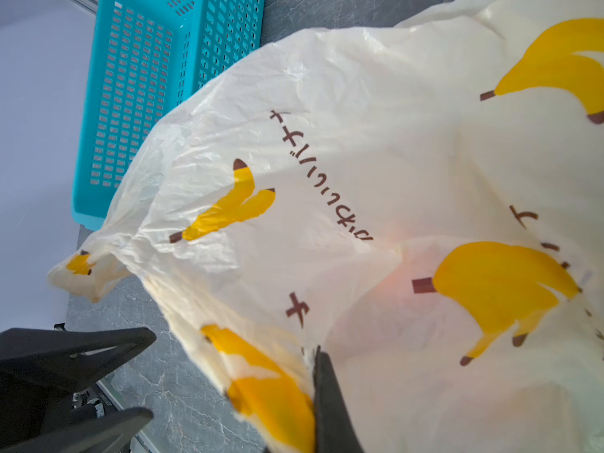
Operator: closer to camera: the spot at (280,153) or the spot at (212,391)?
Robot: spot at (280,153)
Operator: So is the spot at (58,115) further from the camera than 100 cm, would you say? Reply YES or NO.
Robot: NO
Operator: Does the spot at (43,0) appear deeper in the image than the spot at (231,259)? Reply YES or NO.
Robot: YES
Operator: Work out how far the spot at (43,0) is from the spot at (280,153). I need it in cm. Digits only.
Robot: 81.3
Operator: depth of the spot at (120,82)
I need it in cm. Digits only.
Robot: 40.2
